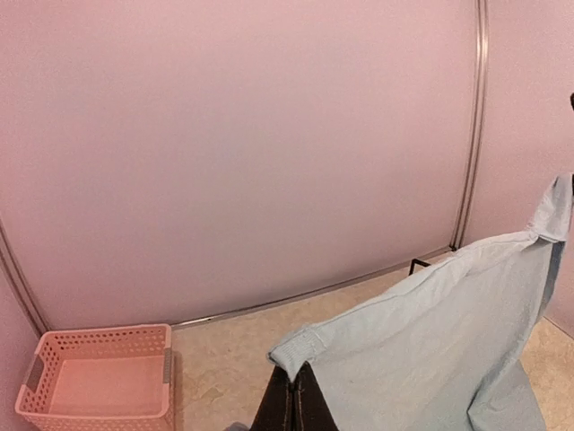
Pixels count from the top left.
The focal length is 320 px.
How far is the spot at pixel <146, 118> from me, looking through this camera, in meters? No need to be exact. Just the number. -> 0.50
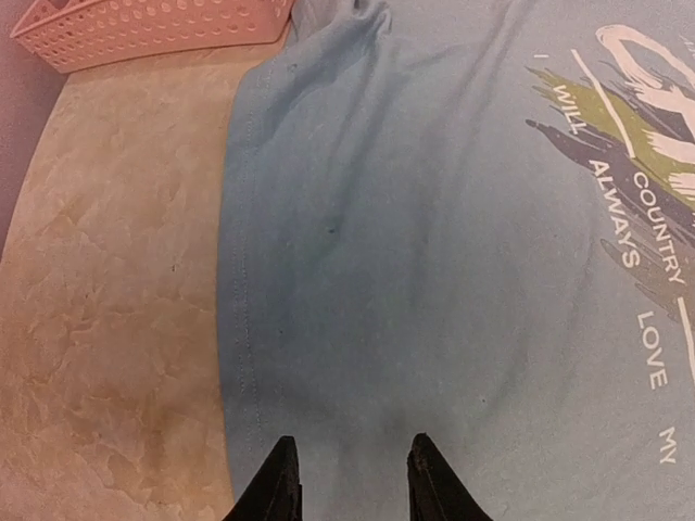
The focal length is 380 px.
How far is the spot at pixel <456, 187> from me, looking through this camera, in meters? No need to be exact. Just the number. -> 0.20
